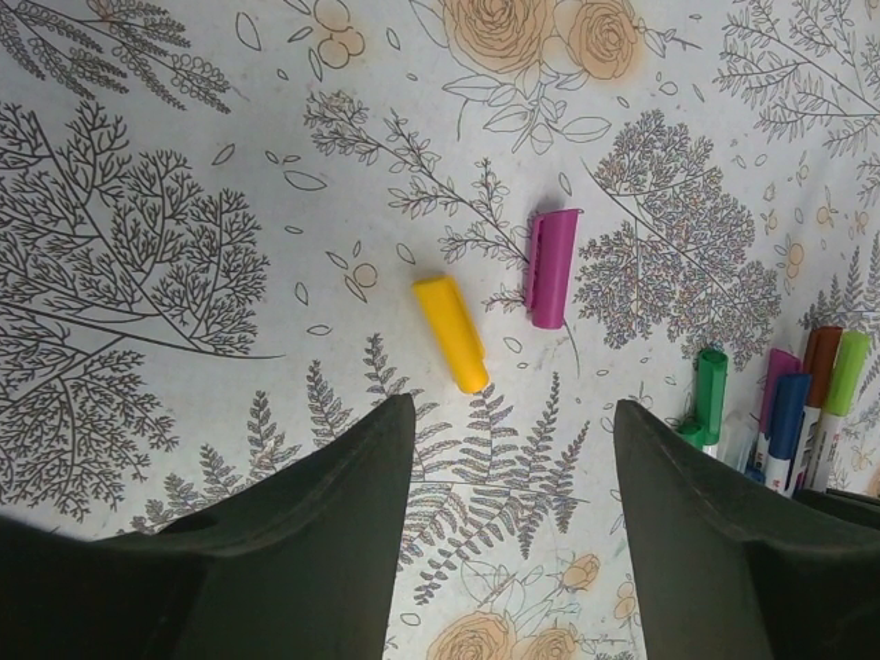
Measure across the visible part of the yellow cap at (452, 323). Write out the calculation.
Physical size ≈ 4.1 cm
Opposite edges: (431, 277), (482, 390)
Size in pixels = sqrt((482 - 431)^2 + (390 - 277)^2) = 124 px
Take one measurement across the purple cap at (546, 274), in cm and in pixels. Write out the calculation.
Physical size ≈ 4.0 cm
Opposite edges: (539, 328), (556, 211)
Size in pixels = sqrt((556 - 539)^2 + (328 - 211)^2) = 118 px
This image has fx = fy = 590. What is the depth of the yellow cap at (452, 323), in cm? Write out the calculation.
Distance = focal length * physical size / size in pixels = 590 * 4.1 / 124 = 19.5 cm
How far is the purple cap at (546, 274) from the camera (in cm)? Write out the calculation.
Distance = focal length * physical size / size in pixels = 590 * 4.0 / 118 = 20.0 cm
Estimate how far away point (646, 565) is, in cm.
11.1
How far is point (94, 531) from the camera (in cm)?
15.9
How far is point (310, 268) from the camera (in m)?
0.171
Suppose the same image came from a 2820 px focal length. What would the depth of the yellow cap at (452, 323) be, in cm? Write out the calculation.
Distance = focal length * physical size / size in pixels = 2820 * 4.1 / 124 = 93.2 cm
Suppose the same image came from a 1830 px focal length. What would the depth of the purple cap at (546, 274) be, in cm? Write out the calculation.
Distance = focal length * physical size / size in pixels = 1830 * 4.0 / 118 = 62.0 cm
